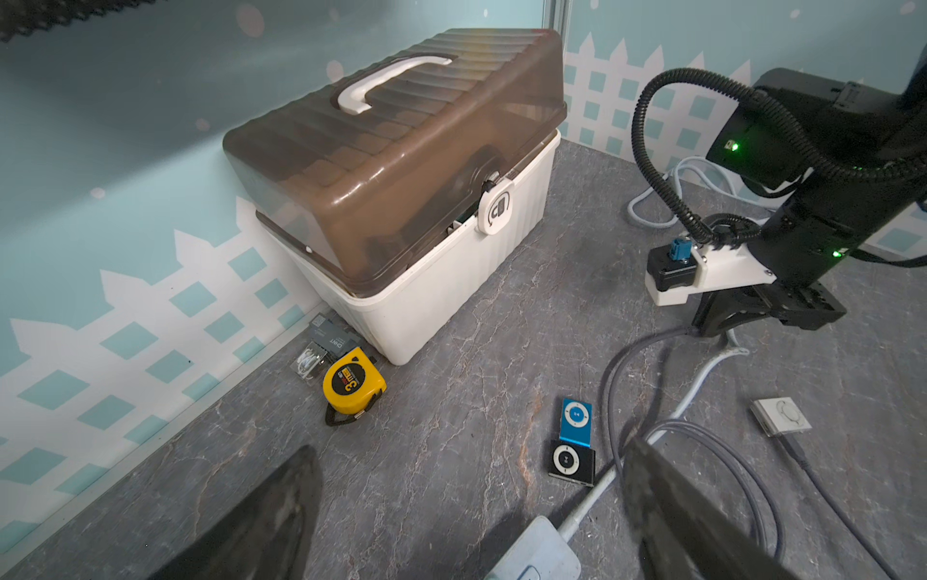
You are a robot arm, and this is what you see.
Q: Is the end effector positioned to the left of the white box at (x=400, y=317)? Yes or no?
A: No.
Q: Is the tape measure located right or left of the gripper in the camera view?
A: Left.
Q: If the gripper were moved 8 cm forward, would its fingertips pass beyond the tape measure? Yes or no?
A: No.
